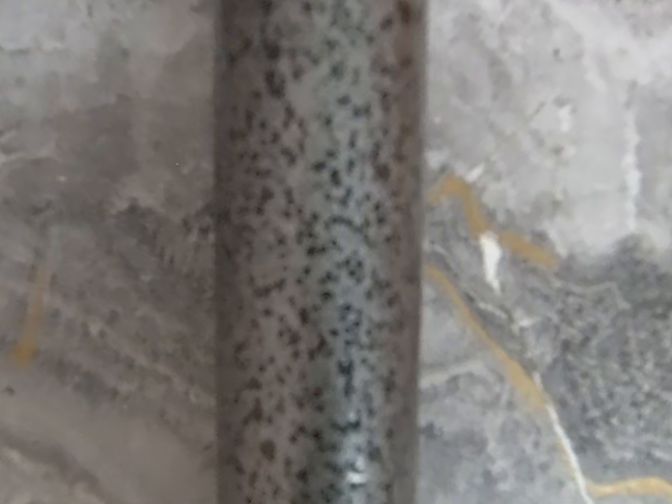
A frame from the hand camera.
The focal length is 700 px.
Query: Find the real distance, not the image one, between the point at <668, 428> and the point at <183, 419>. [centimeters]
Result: 7.0 centimeters or so.
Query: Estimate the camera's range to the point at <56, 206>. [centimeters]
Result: About 9.0 centimeters.
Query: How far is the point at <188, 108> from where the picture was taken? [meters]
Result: Depth: 0.092 meters.
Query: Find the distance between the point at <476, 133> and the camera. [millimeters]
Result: I'd estimate 98 millimeters.
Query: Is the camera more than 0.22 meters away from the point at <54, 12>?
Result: No
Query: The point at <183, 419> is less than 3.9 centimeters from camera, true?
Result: No
